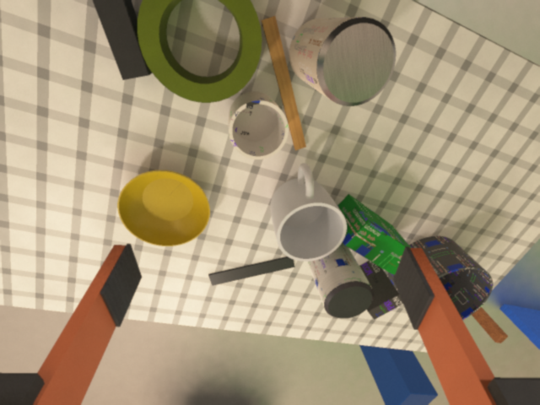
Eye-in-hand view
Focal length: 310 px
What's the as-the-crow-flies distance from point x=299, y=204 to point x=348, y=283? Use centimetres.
11 cm.
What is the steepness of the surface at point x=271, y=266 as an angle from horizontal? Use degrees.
1°.
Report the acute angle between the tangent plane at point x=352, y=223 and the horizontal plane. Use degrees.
90°.
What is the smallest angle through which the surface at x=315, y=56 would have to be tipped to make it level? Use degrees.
89°.
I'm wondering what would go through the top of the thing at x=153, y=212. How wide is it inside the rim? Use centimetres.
11 cm.
